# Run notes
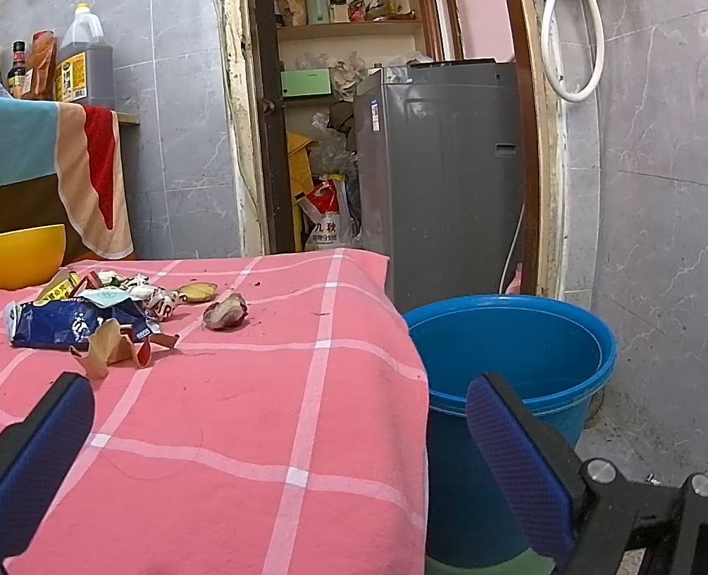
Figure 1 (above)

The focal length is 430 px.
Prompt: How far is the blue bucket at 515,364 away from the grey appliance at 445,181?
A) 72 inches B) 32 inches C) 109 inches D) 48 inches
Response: B)

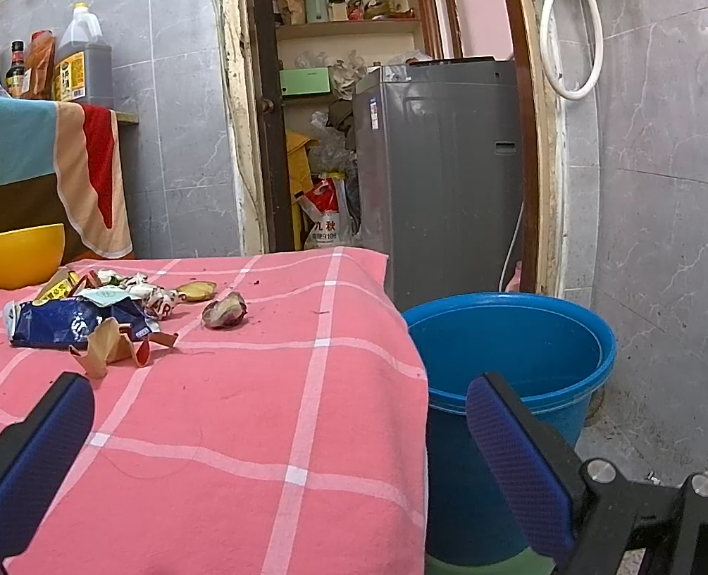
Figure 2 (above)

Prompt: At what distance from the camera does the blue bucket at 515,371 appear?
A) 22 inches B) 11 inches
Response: A)

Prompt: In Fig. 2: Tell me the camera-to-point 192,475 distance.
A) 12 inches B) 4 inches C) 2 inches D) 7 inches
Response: D)

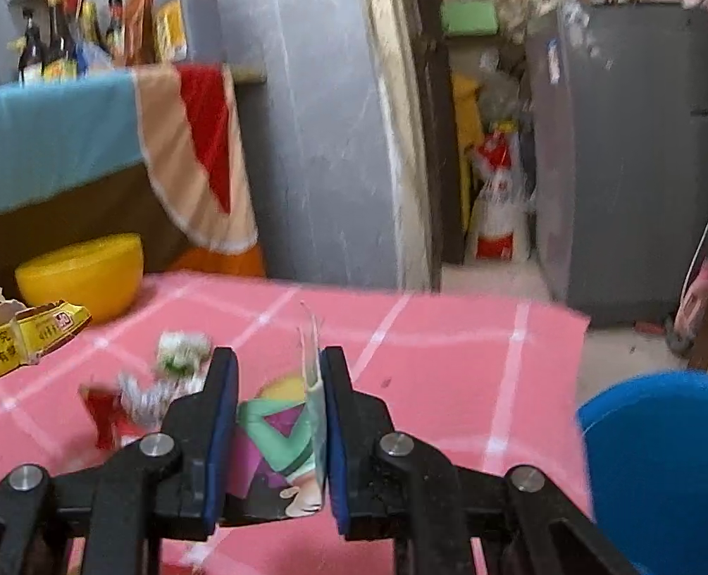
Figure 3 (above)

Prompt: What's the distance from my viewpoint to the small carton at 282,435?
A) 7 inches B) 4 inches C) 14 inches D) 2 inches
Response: B)

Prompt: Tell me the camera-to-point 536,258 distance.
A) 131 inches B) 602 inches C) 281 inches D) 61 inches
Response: D)

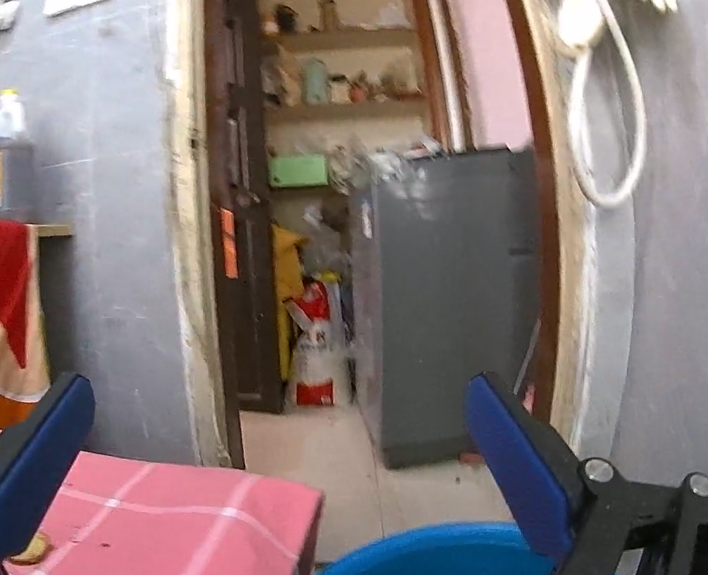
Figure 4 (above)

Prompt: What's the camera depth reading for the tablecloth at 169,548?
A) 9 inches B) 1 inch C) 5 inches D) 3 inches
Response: A)

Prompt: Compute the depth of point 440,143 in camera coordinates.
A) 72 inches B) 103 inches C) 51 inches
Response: A)

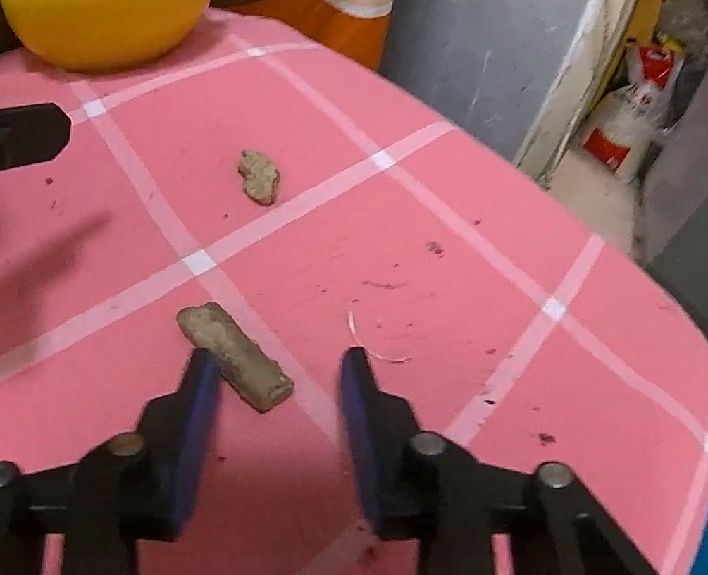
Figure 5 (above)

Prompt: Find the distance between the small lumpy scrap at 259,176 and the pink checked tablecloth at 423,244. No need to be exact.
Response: 3 inches.

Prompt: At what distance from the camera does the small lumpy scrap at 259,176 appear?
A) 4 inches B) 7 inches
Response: B)

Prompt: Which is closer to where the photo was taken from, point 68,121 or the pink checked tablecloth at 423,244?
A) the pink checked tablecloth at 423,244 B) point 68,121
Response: B)

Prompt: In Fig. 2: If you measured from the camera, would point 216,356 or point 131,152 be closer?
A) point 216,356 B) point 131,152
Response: A)

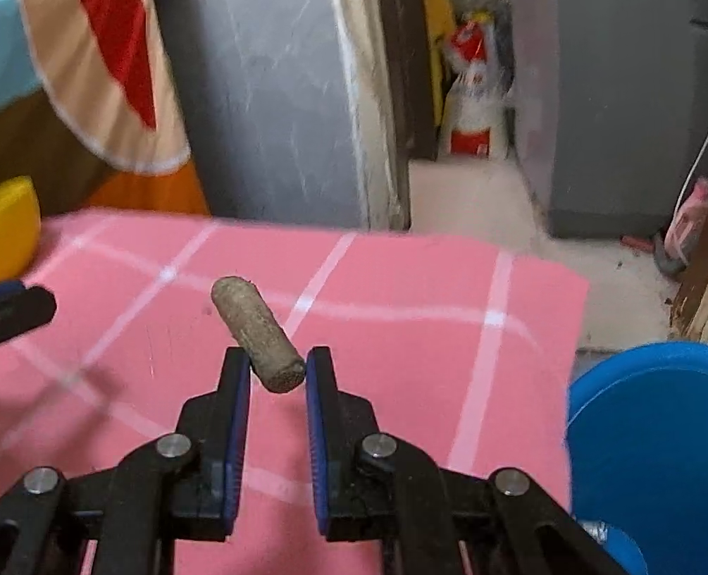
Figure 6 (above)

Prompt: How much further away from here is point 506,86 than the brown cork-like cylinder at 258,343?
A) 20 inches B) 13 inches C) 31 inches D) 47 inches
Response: D)

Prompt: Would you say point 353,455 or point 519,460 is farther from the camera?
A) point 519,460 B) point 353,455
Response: A)

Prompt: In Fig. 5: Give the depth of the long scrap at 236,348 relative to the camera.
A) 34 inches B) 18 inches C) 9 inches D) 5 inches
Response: D)

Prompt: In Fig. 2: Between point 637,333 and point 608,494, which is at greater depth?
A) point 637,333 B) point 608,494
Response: A)

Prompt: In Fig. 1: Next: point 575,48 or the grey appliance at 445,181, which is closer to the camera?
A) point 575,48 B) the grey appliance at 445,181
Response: A)

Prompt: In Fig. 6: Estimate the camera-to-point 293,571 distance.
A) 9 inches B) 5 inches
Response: B)

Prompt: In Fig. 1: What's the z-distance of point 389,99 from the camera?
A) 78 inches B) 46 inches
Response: B)

